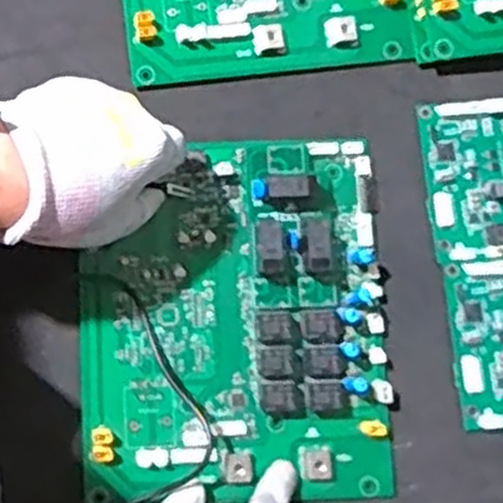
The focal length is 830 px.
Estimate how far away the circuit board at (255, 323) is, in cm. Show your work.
Opposite edges: (235, 141), (235, 502)
Real size ≈ 20.3 cm
Size in the image = 502 - 141 = 361 px
Depth = focal length * real size / size in the image = 830 * 20.3 / 361 = 46.7 cm
